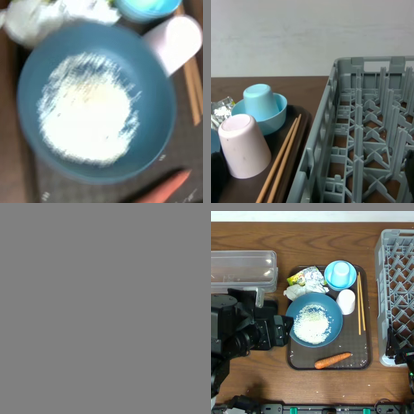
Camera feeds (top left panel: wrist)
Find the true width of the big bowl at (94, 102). Looks like 20.2 centimetres.
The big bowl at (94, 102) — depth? It's about 40.1 centimetres away.
